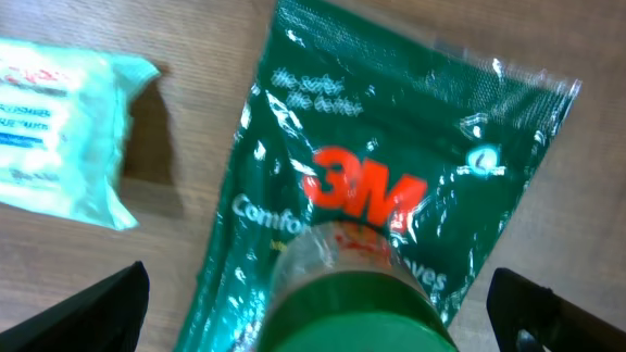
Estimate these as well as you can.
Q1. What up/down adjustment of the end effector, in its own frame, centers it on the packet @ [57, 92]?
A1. Shift 3.3cm up.

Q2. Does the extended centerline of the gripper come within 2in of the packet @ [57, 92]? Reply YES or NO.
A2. NO

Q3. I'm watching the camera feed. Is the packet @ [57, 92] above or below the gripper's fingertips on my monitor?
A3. The packet @ [57, 92] appears above the gripper's fingertips in the photo.

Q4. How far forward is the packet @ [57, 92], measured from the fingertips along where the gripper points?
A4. Still 7.4cm.

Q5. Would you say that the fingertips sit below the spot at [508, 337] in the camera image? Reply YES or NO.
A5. NO.

